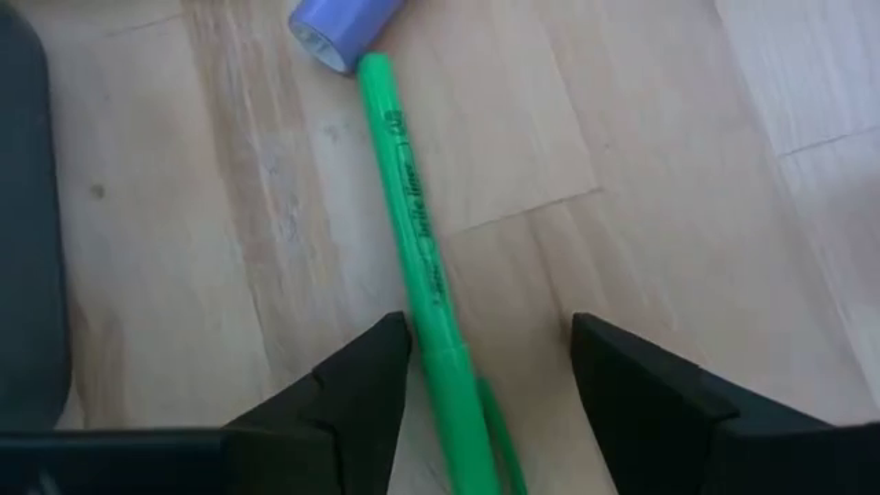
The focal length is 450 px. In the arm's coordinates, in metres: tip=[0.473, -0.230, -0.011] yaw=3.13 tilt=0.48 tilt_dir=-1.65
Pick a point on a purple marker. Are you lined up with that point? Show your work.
Purple marker: pixel (344, 25)
Going straight down, the gripper lands at: (484, 330)
Offset right in the picture ≈ -0.031 m
Offset up in the picture ≈ 0.061 m
Picture right, in the arm's axes = (cos(yaw), sin(yaw)) = (cos(3.13), sin(3.13)) = (-1.000, 0.012)
Picture up, in the arm's axes = (-sin(yaw), cos(yaw)) = (-0.012, -1.000)
Move = offset right * picture right + offset up * picture up = -0.031 * (-1.000, 0.012) + 0.061 * (-0.012, -1.000) = (0.030, -0.061) m
New position = tip + move = (0.473, -0.230) + (0.030, -0.061) = (0.503, -0.291) m
Length of the move = sqrt(0.030^2 + (-0.061)^2) = 0.068 m
Lined up (within 0.02 m)? 0.068 >= 0.02, so no
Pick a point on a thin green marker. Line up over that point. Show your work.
Thin green marker: pixel (411, 261)
Going straight down, the gripper lands at: (484, 330)
Offset right in the picture ≈ -0.017 m
Offset up in the picture ≈ 0.014 m
Picture right, in the arm's axes = (cos(yaw), sin(yaw)) = (cos(3.13), sin(3.13)) = (-1.000, 0.012)
Picture up, in the arm's axes = (-sin(yaw), cos(yaw)) = (-0.012, -1.000)
Move = offset right * picture right + offset up * picture up = -0.017 * (-1.000, 0.012) + 0.014 * (-0.012, -1.000) = (0.017, -0.014) m
New position = tip + move = (0.473, -0.230) + (0.017, -0.014) = (0.490, -0.244) m
Length of the move = sqrt(0.017^2 + (-0.014)^2) = 0.022 m
Already lined up (within 0.02 m)? 0.022 >= 0.02, so no
